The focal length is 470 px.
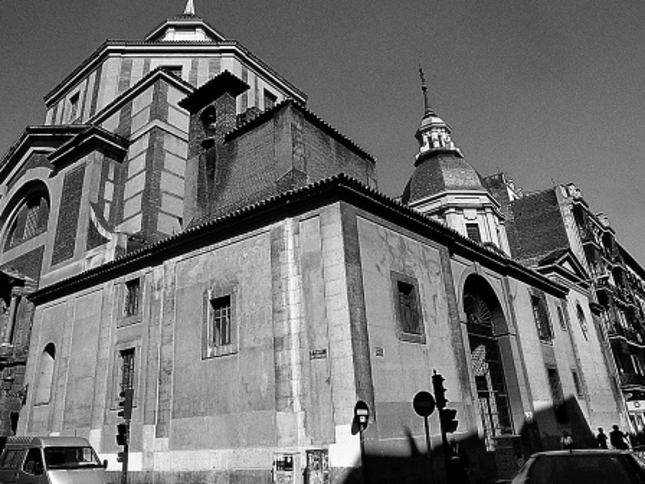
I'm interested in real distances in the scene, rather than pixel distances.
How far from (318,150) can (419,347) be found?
9602 millimetres

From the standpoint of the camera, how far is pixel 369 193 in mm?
14456

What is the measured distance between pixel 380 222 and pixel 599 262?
3775 centimetres

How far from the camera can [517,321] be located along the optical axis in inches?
851

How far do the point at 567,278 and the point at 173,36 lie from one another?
1294 inches

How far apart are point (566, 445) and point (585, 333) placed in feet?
49.0

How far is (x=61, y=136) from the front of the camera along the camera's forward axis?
89.0 feet

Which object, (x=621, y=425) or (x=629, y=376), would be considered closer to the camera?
(x=621, y=425)

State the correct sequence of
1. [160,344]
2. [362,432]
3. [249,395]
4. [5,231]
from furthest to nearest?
[5,231] → [160,344] → [249,395] → [362,432]

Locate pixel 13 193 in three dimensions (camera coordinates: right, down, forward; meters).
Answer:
(-18.80, -2.94, 28.69)

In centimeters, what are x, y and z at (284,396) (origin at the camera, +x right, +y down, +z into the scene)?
(-102, 414, 1276)

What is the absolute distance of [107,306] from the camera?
62.2 feet

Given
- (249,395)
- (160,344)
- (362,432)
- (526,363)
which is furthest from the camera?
(526,363)

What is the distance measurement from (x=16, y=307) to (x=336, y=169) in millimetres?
17423

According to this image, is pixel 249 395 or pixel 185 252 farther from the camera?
pixel 185 252

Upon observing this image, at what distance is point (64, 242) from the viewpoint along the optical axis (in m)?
23.6

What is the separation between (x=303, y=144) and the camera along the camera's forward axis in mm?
19144

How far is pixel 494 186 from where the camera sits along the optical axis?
49.4 metres

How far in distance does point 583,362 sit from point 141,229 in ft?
82.9

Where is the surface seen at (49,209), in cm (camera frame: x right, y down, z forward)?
(-1527, -182, 2641)

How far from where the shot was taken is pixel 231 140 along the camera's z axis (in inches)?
843

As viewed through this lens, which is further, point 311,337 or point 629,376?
point 629,376

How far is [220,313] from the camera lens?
15.4m
